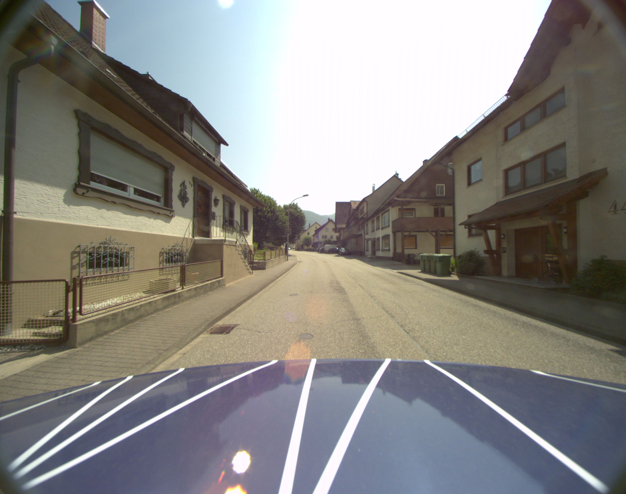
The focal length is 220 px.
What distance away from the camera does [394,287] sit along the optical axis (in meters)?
9.49

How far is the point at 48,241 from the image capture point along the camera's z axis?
12.7 feet

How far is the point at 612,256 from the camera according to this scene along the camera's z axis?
20.1ft

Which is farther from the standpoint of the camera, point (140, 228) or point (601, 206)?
point (601, 206)

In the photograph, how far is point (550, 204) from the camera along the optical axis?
6741 millimetres

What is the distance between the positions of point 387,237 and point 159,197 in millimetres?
21055

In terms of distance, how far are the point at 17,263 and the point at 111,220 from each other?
1.81 metres

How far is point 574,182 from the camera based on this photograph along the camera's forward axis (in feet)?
22.3

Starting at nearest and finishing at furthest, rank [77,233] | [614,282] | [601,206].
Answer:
1. [77,233]
2. [614,282]
3. [601,206]

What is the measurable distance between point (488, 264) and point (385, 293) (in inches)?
259

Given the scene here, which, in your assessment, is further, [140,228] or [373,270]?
[373,270]

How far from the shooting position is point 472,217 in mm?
11986

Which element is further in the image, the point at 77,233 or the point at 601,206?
the point at 601,206

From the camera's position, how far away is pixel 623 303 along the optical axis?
518cm

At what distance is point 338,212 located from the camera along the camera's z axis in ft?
205

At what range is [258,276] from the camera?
38.7 feet

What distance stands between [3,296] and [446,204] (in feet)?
79.6

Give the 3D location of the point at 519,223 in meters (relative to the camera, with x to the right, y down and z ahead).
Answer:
(7.20, -0.91, 7.71)

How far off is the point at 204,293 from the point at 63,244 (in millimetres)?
3260

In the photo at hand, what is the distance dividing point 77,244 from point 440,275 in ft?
43.3

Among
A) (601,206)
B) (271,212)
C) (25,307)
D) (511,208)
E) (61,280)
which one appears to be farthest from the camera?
(271,212)

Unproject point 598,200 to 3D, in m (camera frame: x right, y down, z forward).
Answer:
(8.31, -1.44, 6.43)

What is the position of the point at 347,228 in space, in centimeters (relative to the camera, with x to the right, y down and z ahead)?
(893, -558, 5896)
